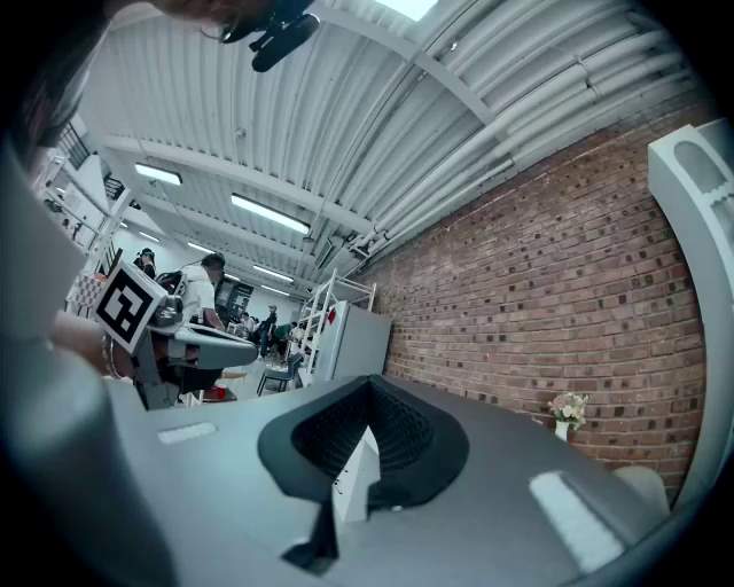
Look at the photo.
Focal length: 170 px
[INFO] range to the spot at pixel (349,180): 1.820 m.
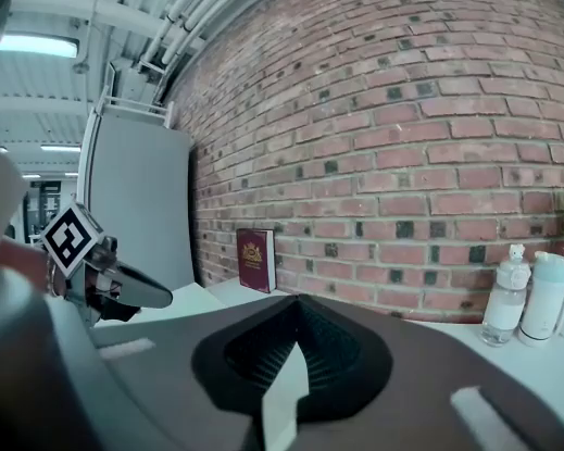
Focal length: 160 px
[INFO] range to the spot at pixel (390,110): 0.295 m.
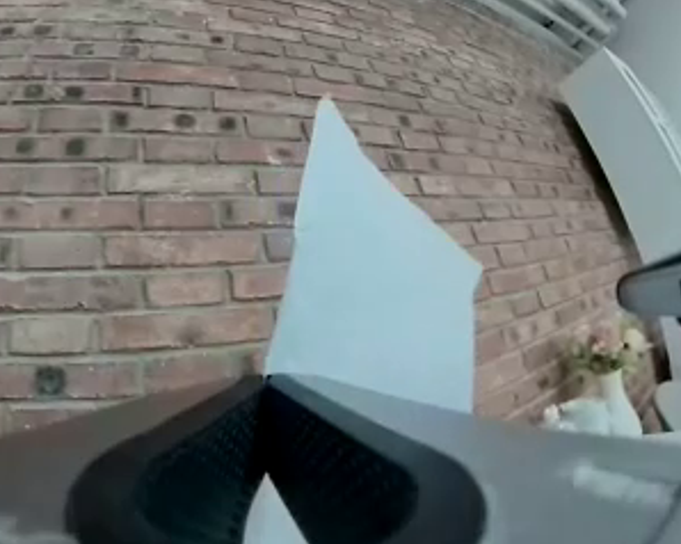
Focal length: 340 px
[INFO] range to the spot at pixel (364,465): 0.076 m.
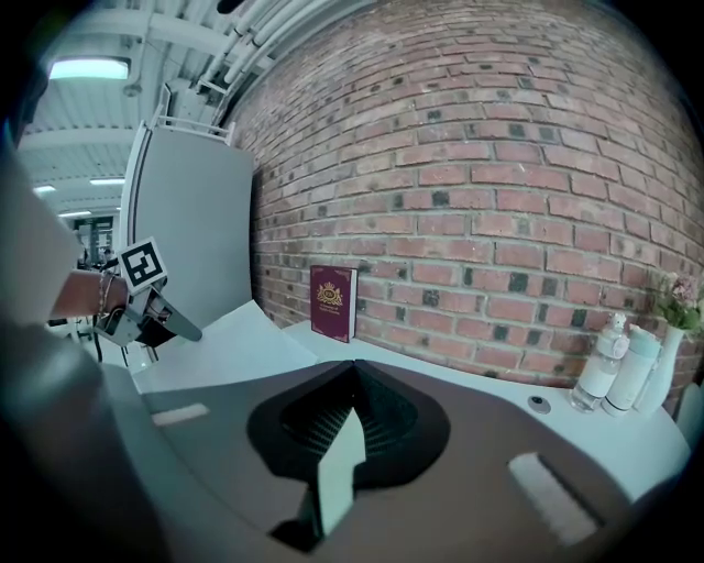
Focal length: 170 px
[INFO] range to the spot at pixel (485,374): 0.309 m.
